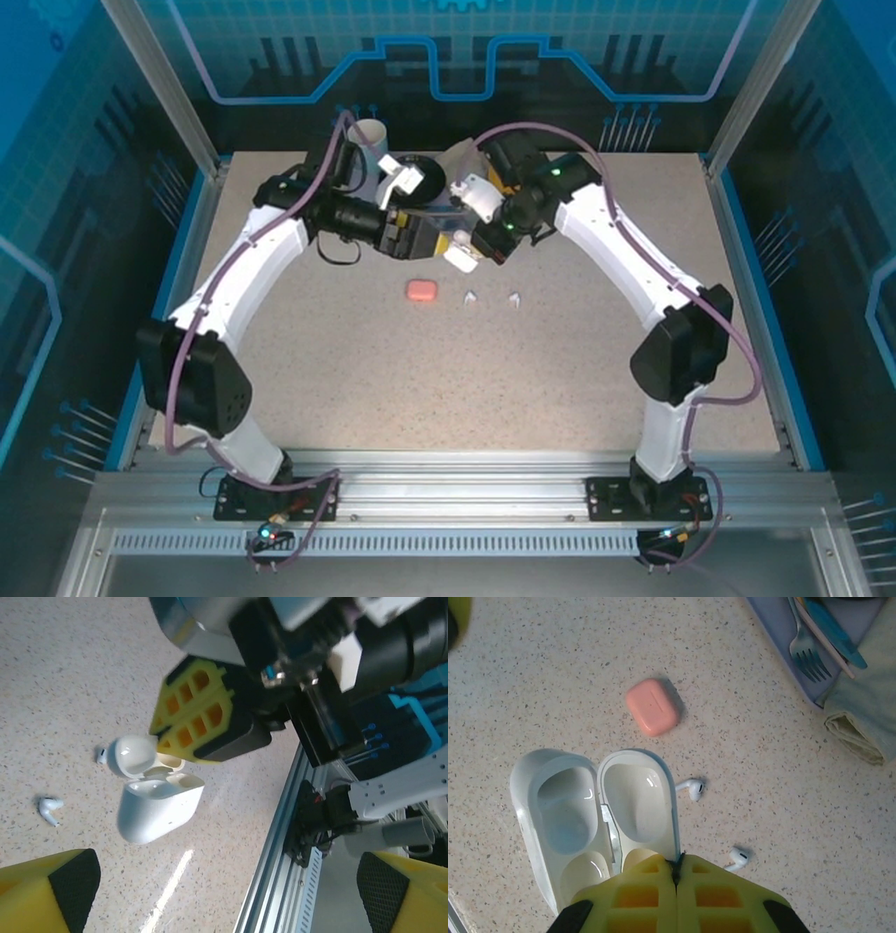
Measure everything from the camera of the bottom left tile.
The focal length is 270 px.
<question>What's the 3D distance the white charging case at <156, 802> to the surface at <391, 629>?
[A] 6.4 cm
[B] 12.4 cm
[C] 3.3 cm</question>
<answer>B</answer>
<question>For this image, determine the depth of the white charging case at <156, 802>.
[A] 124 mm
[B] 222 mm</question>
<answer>A</answer>
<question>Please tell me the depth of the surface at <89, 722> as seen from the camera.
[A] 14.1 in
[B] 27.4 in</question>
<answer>A</answer>
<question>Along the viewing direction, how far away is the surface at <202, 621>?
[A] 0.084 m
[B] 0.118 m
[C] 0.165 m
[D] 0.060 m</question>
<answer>D</answer>
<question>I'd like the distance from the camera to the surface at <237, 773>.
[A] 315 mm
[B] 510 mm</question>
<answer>B</answer>
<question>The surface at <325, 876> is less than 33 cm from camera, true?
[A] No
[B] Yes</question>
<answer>A</answer>
